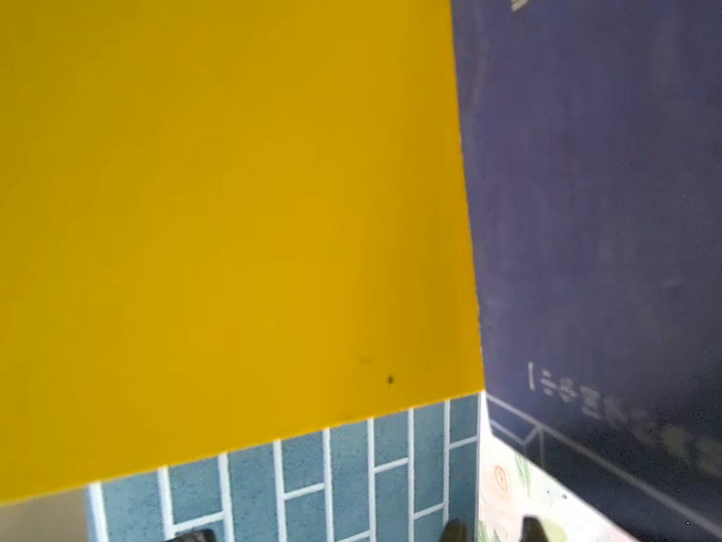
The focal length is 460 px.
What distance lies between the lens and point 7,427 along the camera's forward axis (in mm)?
82

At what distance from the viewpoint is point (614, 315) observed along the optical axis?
0.193 ft

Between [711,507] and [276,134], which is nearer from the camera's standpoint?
[711,507]

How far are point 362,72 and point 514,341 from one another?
0.178 feet

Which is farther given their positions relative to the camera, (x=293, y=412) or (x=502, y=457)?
(x=502, y=457)

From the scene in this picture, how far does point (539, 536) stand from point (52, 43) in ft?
0.336

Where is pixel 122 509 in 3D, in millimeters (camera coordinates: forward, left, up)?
(406, 169, -166)

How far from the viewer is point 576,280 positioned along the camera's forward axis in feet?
0.215

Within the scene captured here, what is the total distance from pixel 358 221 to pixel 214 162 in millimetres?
25

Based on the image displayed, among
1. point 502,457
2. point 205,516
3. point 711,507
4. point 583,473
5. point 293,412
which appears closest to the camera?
point 711,507

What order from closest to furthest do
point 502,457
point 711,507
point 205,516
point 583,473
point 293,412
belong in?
1. point 711,507
2. point 583,473
3. point 293,412
4. point 502,457
5. point 205,516

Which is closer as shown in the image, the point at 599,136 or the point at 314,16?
the point at 599,136

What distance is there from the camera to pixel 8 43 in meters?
0.077

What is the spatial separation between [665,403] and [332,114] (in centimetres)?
6.9

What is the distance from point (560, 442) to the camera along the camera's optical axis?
7.5 cm

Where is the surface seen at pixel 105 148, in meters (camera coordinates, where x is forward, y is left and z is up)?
(0.080, 0.035, 0.017)

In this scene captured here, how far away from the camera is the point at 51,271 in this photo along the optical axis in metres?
0.081

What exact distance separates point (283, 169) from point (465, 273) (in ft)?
0.131

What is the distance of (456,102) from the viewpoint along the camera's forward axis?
0.306ft

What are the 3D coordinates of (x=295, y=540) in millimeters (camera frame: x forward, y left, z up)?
(449, 53, -228)

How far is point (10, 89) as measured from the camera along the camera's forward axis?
3.04 inches

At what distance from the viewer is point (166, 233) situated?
0.083m
